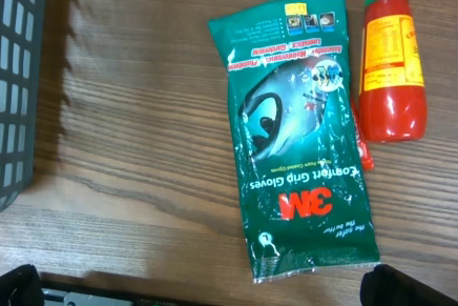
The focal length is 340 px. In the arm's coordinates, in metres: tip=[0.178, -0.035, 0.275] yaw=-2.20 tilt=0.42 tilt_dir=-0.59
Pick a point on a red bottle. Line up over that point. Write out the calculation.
Red bottle: pixel (392, 97)
Going straight down, the gripper lands at: (212, 182)
Offset right in the image ~ 0.172 m
Offset up in the image ~ 0.088 m
Image right, in the arm's axes = (cos(yaw), sin(yaw)) = (cos(-2.20), sin(-2.20)) = (-0.589, -0.808)
Image up, in the arm's axes = (-sin(yaw), cos(yaw)) = (0.808, -0.589)
Move = offset right * image right + offset up * image up = 0.172 * (-0.589, -0.808) + 0.088 * (0.808, -0.589) = (-0.030, -0.191) m
New position = tip + move = (0.178, -0.035) + (-0.030, -0.191) = (0.148, -0.226) m
Distance to move = sqrt((-0.030)**2 + (-0.191)**2) = 0.193 m
Lined up before the move (within 0.02 m)? 0.193 >= 0.02, so no
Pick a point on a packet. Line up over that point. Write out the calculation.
Packet: pixel (283, 40)
Going straight down, the gripper lands at: (212, 182)
Offset right in the image ~ 0.070 m
Offset up in the image ~ 0.146 m
Image right, in the arm's axes = (cos(yaw), sin(yaw)) = (cos(-2.20), sin(-2.20)) = (-0.589, -0.808)
Image up, in the arm's axes = (-sin(yaw), cos(yaw)) = (0.808, -0.589)
Move = offset right * image right + offset up * image up = 0.070 * (-0.589, -0.808) + 0.146 * (0.808, -0.589) = (0.077, -0.143) m
New position = tip + move = (0.178, -0.035) + (0.077, -0.143) = (0.255, -0.178) m
Distance to move = sqrt(0.077**2 + (-0.143)**2) = 0.162 m
Lined up before the move (within 0.02 m)? 0.162 >= 0.02, so no
